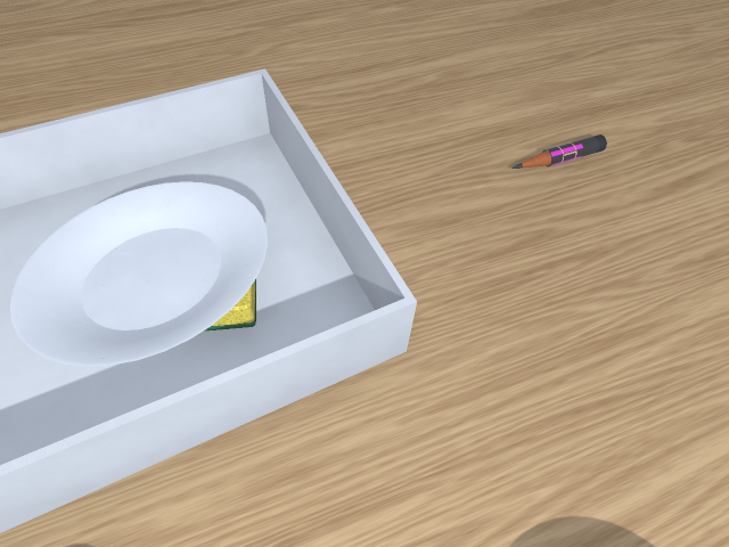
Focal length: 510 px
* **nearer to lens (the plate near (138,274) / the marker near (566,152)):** plate
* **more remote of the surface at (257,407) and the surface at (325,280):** surface at (325,280)
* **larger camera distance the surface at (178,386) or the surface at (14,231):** surface at (14,231)
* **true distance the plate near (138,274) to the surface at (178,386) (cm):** 9.2
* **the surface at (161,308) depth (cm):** 36.7
